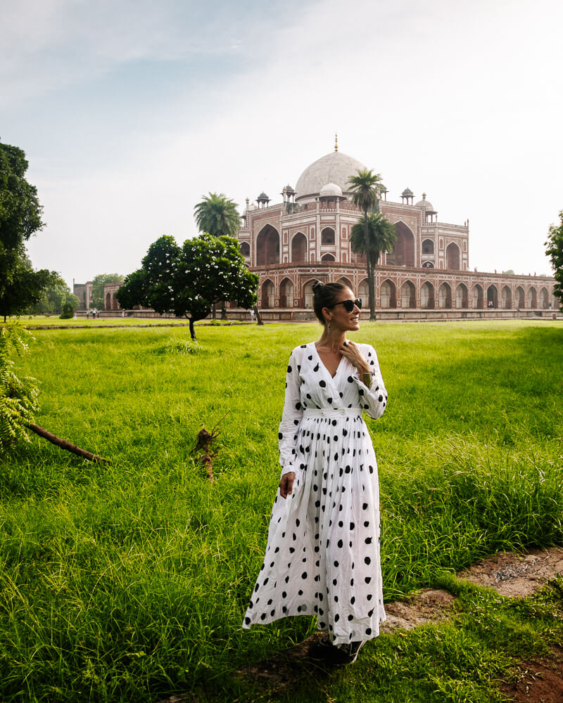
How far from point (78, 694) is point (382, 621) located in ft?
4.05

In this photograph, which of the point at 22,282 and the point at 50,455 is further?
the point at 22,282

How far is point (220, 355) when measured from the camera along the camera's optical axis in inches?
444

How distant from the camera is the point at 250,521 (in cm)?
334

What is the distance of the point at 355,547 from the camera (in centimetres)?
202

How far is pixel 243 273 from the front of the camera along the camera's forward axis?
51.8ft

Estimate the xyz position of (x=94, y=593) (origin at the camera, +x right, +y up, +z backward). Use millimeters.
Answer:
(-941, -1221, -2594)

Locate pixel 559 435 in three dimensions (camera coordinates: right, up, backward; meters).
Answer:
(2.82, -0.85, -5.22)

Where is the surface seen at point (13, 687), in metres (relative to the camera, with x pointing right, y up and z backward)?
(-1.07, -1.34, -2.06)

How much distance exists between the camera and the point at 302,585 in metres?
2.18

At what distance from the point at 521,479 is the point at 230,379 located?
537cm

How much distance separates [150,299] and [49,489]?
11920 mm

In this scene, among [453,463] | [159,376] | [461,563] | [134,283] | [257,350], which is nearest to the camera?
[461,563]

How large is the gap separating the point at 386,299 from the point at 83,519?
129 feet

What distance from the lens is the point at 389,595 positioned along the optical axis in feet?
8.82

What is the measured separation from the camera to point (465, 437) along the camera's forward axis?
16.9ft

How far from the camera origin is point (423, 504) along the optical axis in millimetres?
3633

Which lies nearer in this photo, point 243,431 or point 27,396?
point 27,396

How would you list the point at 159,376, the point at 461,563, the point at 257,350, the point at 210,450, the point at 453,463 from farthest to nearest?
the point at 257,350
the point at 159,376
the point at 210,450
the point at 453,463
the point at 461,563

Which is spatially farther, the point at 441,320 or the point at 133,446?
the point at 441,320

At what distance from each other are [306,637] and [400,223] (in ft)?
167

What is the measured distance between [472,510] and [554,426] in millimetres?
2630

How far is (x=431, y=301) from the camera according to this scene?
145 ft
